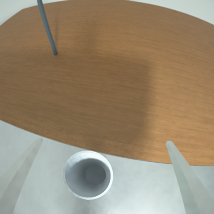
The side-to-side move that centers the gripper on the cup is 4.6 centimeters left.
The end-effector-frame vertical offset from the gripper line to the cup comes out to 16.9 centimeters down.
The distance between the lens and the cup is 24.7 centimeters.
